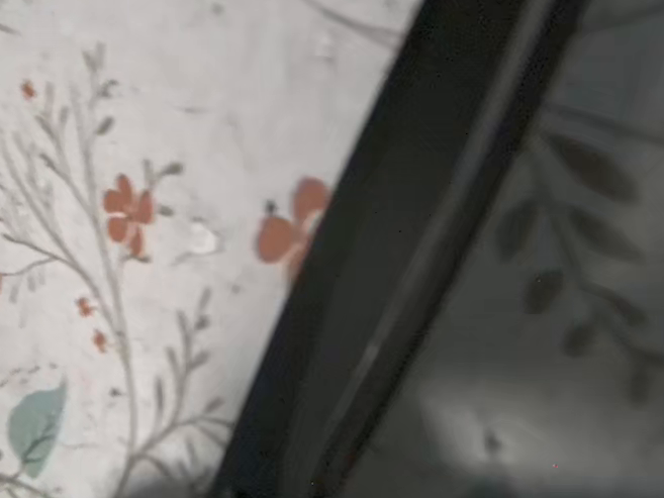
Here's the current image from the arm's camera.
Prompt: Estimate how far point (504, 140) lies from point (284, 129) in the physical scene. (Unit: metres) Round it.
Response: 0.03 metres

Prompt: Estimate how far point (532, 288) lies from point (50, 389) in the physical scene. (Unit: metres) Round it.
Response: 0.10 metres

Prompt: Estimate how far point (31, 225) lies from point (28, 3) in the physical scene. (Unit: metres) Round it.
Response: 0.04 metres

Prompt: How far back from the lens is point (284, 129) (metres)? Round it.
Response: 0.09 metres

